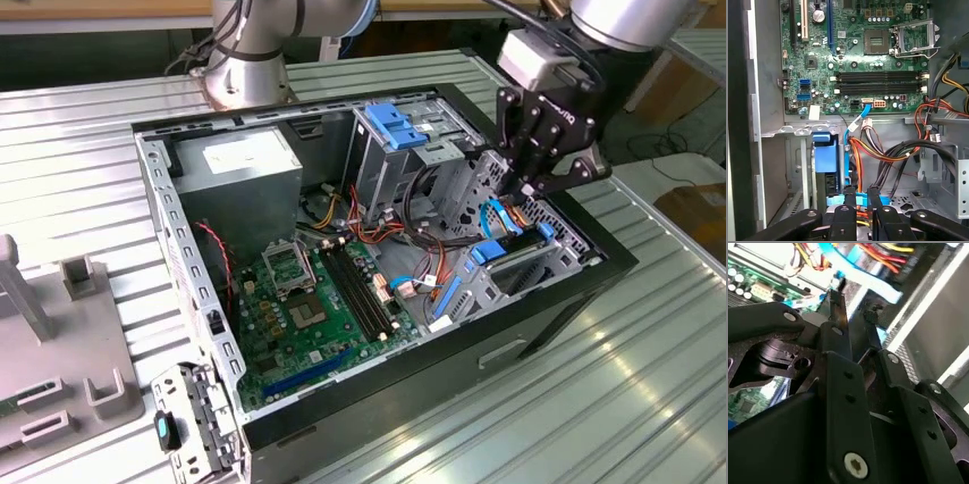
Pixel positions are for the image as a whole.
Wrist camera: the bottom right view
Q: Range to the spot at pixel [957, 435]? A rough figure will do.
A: 112 mm
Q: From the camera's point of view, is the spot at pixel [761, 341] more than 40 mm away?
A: yes
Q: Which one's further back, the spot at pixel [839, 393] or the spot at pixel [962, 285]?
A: the spot at pixel [962, 285]
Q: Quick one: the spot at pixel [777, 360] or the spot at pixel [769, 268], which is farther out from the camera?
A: the spot at pixel [769, 268]
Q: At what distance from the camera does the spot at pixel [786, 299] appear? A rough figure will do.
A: 332 mm
